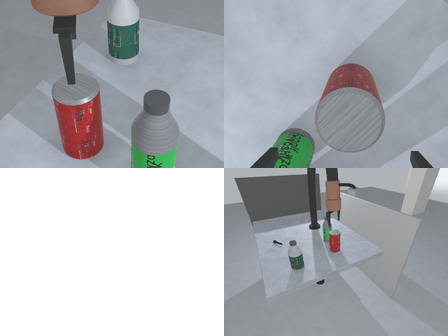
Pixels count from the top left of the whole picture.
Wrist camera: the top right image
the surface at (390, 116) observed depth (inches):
13.7
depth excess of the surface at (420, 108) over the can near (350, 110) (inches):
4.8
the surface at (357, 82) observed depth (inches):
9.3
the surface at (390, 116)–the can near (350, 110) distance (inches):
5.7
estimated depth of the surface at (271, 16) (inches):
12.7
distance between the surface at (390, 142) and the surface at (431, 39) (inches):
6.2
